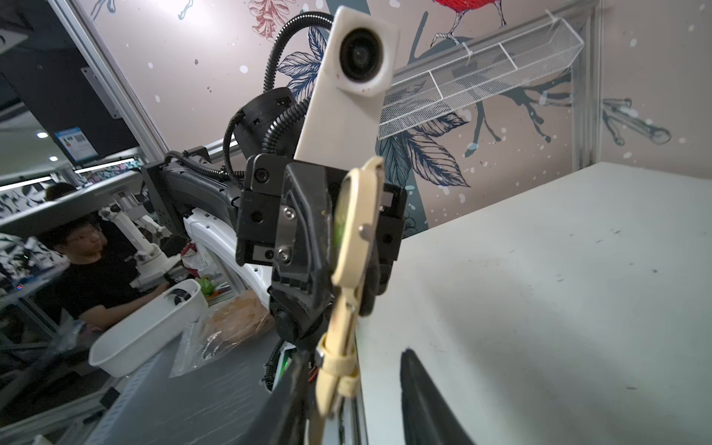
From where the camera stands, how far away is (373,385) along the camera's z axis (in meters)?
0.356

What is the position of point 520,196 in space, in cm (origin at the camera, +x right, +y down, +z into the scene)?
(42.6, -5.6, 63.8)

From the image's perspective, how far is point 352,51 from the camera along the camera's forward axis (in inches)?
4.78

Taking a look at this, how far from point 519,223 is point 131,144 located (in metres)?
0.992

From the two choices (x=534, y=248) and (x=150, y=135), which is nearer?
(x=534, y=248)

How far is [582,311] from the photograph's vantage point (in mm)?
342

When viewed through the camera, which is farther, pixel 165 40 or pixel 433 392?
pixel 165 40

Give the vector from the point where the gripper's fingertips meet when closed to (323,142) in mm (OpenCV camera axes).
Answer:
(-19, -95, 58)

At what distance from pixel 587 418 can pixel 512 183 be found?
58.5 centimetres

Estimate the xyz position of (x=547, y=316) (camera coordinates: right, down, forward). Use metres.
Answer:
(0.275, 0.127, 0.353)

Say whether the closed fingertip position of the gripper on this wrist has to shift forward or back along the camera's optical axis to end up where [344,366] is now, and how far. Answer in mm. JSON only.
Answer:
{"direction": "back", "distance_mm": 22}

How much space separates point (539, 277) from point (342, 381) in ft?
1.506

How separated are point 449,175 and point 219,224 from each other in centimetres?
57.4

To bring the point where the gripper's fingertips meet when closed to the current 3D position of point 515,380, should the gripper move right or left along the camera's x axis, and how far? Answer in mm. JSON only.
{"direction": "right", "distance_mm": 194}

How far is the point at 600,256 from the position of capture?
0.405 meters

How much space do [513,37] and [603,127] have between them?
34.1 cm

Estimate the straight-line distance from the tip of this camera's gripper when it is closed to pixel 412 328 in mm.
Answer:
354

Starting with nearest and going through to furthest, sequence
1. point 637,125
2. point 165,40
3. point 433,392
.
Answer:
point 433,392 → point 165,40 → point 637,125

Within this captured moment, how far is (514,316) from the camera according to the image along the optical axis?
37.0cm

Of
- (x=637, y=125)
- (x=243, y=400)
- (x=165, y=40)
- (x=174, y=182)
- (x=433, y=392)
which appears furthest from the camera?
(x=637, y=125)

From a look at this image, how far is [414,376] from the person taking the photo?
0.077 meters

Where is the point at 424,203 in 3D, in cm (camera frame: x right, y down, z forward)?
(20.1, -4.5, 71.0)

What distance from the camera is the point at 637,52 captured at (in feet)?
1.708

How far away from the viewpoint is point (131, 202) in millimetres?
716

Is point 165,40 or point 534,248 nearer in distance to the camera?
point 534,248

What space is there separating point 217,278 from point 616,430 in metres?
0.967

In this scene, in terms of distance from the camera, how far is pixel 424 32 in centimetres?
56.9
